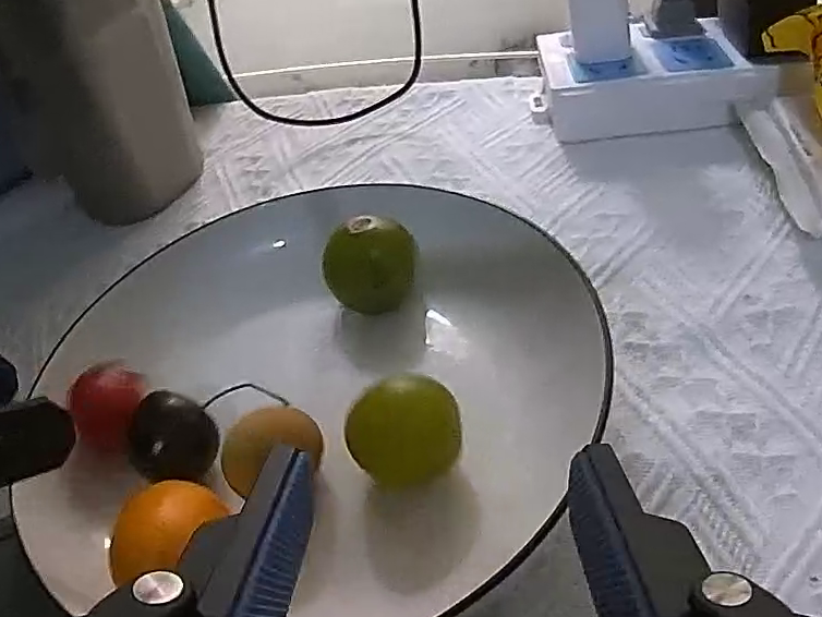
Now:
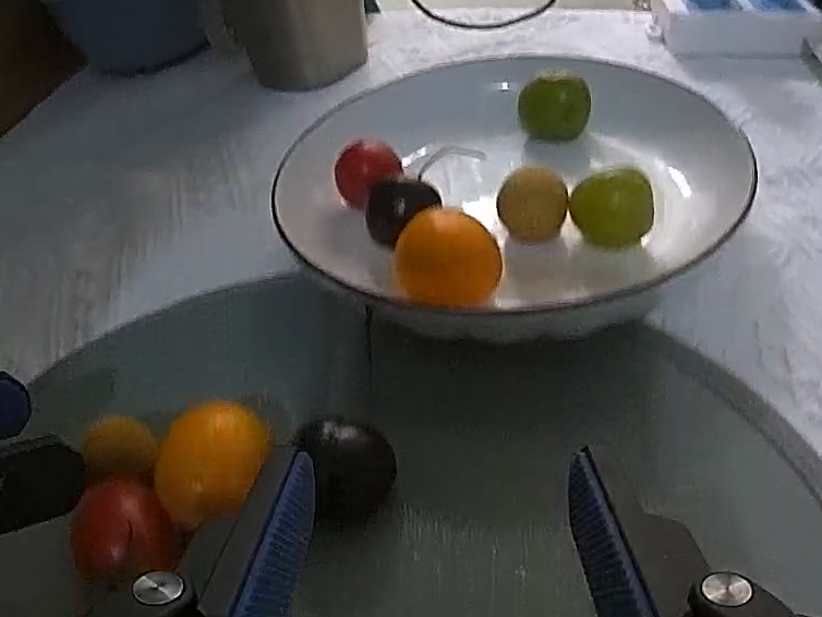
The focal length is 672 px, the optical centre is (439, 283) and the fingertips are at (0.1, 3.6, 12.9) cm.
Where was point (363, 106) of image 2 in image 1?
[153, 270]
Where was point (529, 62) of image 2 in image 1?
[343, 196]
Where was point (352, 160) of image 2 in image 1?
[89, 394]
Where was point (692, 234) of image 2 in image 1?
[533, 463]
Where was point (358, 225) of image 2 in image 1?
[117, 463]
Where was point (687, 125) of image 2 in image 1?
[533, 285]
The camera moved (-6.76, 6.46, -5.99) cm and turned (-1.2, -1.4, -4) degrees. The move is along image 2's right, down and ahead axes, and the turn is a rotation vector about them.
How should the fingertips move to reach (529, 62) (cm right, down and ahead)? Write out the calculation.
In image 1: (343, 196)
Lens distortion: small
Without the rotation = (343, 196) rotated by (1.2, 1.4, 4) degrees = (366, 176)
Shift in x = 366 - 529 = -163 px
Pixels from centre = 366 - 439 = -73 px
Depth = (focal length · move right - pixels from centre · move ahead) / shift = (672 · (-6.76) - (-73) · (-5.99)) / (-163) = (-4542.72 - 437.27) / (-163) = -4979.99 / (-163) = 30.6 cm
Right of the camera ≈ 4.3 cm
Down from the camera ≈ -10.5 cm
From the fingertips = (right, down, depth) - fingertips = (4.3, -10.5, 30.6) - (0.1, 3.6, 12.9) = (4.2, -14.1, 17.7) cm
If I closed now, would that point be between the fingertips? no
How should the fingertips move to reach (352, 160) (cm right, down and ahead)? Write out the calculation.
In image 1: (89, 394)
Lens distortion: too large to triangulate
Depth by eye ≈ 25.0 cm
Right of the camera = (x - centre x) · depth / focal length = (352 - 439) · 25.0 / 672 = -3.2 cm
Down from the camera = (y - centre y) · depth / focal length = (160 - 283) · 25.0 / 672 = -4.6 cm
From the fingertips = (right, down, depth) - fingertips = (-3.2, -4.6, 25.0) - (0.1, 3.6, 12.9) = (-3.3, -8.2, 12.1) cm
If I closed now, would that point be between the fingertips? no
